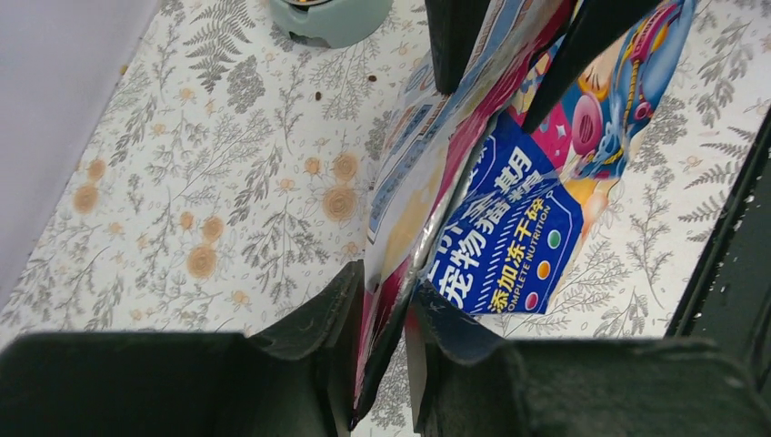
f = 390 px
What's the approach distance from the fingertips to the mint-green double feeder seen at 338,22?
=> 364 millimeters
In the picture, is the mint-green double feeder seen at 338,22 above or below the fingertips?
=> above
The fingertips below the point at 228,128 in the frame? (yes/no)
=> yes
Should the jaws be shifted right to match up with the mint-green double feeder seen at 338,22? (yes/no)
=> no
